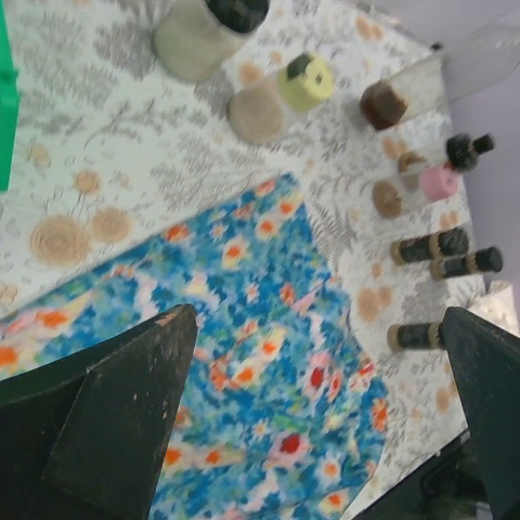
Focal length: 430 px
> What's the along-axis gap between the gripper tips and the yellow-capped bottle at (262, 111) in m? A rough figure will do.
0.31 m.
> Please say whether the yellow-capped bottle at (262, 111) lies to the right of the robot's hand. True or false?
False.
